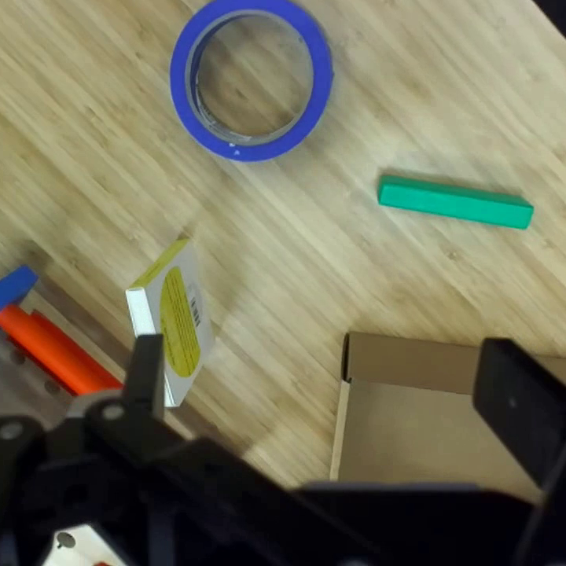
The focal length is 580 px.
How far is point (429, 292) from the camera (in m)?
0.414
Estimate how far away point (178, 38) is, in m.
0.361
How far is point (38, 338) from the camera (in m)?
0.429
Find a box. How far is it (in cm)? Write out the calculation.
Location: (170, 313)
Opposite edges: (157, 260), (187, 392)
Size in the image = √((187 - 157)² + (392 - 260)²) = 135 px
Real size ≈ 9.4 cm
Depth = focal length × real size / size in the image = 580 × 9.4 / 135 = 40.4 cm
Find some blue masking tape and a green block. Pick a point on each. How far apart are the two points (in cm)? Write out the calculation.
Blue masking tape: at (243, 148), depth ≈ 37.7 cm
Green block: at (453, 201), depth ≈ 35.7 cm
Difference across the image ≈ 13.4 cm
Depth difference = 37.7 - 35.7 = 2.0 cm
Distance = √(difference across the image² + depth difference²) = √(13.4² + 2.0²) = 13.5 cm
